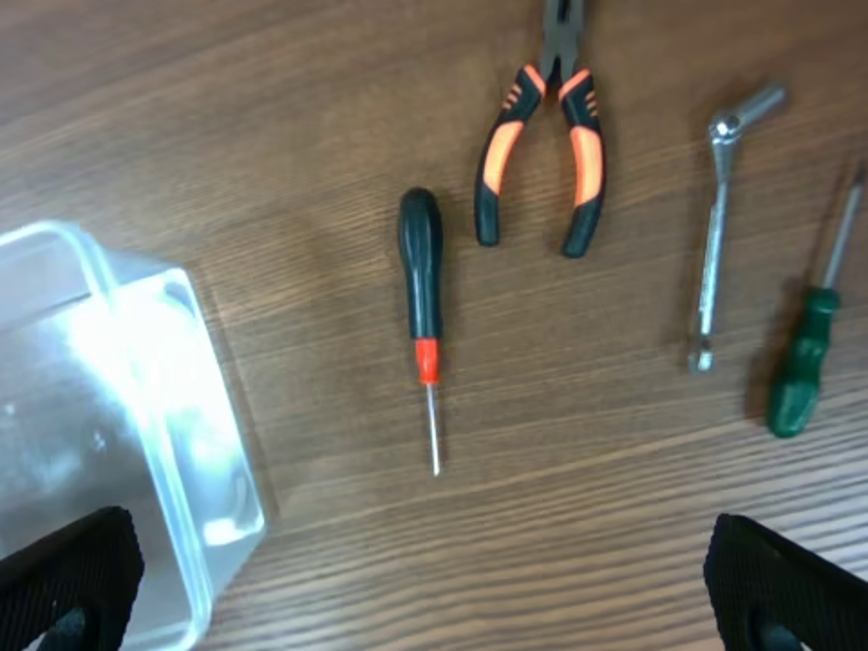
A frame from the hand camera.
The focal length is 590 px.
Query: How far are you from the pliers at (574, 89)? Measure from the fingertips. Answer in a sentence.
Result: The separation between the fingertips and the pliers at (574, 89) measures 0.252 m.
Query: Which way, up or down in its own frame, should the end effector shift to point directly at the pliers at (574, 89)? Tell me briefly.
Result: Go up.
